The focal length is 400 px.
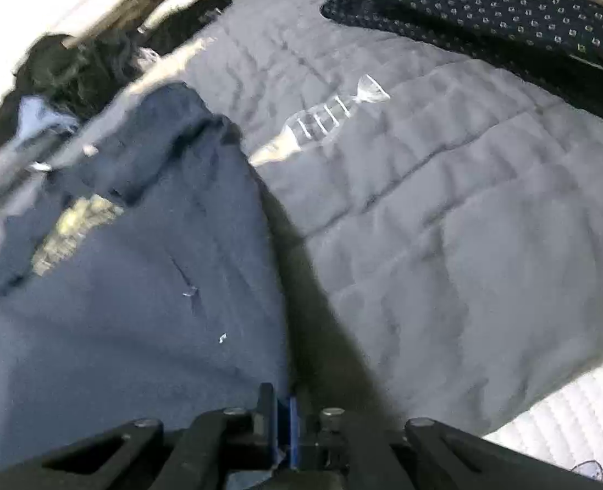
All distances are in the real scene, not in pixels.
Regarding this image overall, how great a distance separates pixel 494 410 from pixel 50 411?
32.0 cm

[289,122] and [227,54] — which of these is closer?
[289,122]

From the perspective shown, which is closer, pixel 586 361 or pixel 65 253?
pixel 586 361

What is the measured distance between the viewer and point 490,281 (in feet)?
0.61

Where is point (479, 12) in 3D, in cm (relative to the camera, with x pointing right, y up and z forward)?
(14.4, 19.2, 26.9)

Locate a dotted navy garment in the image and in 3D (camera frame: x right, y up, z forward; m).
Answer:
(563, 20), at (0.176, 0.158, 0.202)

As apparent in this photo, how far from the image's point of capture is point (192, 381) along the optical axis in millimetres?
217

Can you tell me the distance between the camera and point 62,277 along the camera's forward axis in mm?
385

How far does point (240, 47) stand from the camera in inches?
25.13

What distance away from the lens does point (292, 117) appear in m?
0.38

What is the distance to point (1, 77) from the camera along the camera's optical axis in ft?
4.70

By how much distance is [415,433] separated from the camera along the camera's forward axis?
0.265 ft

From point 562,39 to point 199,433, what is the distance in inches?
11.69

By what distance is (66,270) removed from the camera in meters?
0.39

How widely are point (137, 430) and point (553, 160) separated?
0.833ft

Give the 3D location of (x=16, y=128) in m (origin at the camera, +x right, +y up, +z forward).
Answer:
(-1.034, 0.465, 1.195)

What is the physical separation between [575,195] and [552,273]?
56 mm

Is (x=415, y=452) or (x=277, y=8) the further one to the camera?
(x=277, y=8)
